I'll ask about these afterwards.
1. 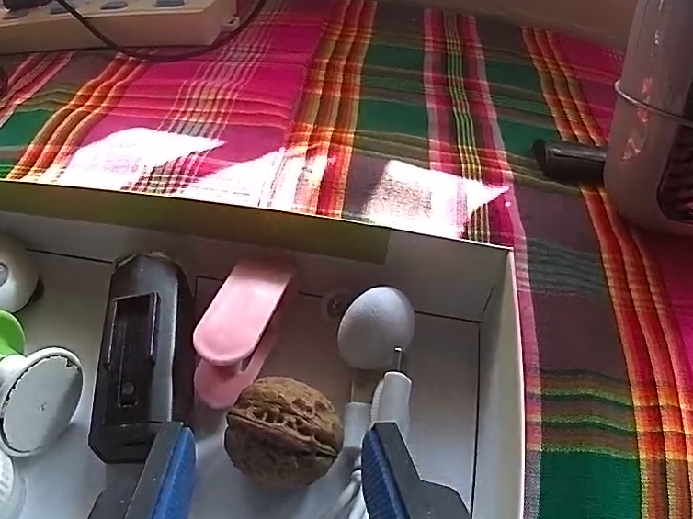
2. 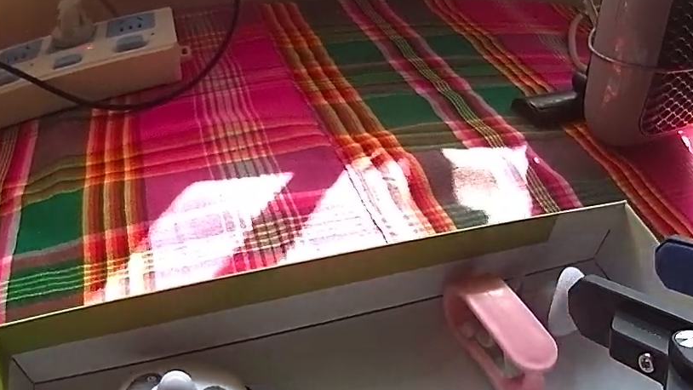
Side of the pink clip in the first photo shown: left.
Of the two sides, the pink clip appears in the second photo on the right.
